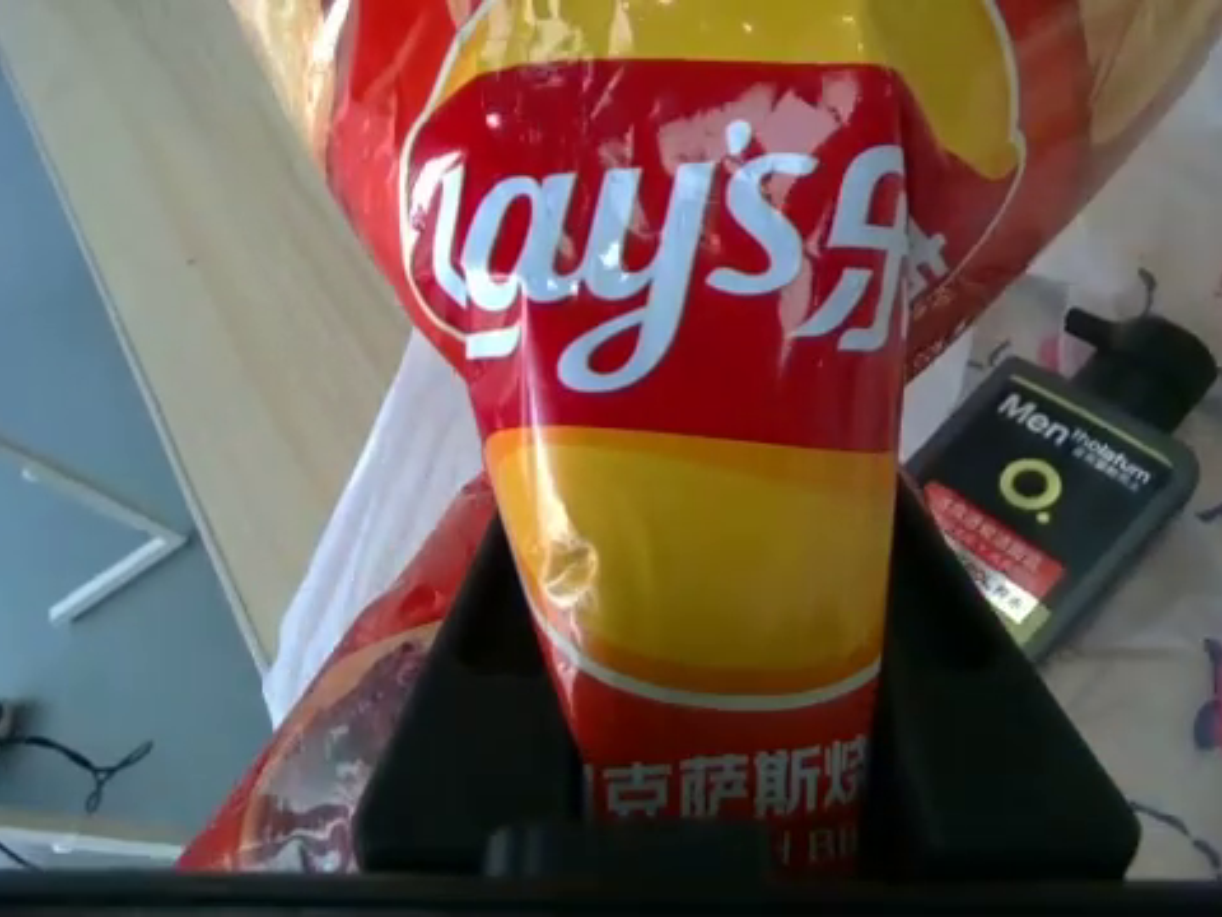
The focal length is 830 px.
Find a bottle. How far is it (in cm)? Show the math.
Position in the image: (1055, 469)
Edge pixels: (985, 381), (1153, 534)
Apparent size = √((1153 - 985)² + (534 - 381)²) = 227 px
Actual size ≈ 6.3 cm
Depth = focal length × actual size / apparent size = 830 × 6.3 / 227 = 23.0 cm
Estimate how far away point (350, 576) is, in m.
0.217
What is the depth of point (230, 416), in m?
0.395
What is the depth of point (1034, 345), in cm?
27.7
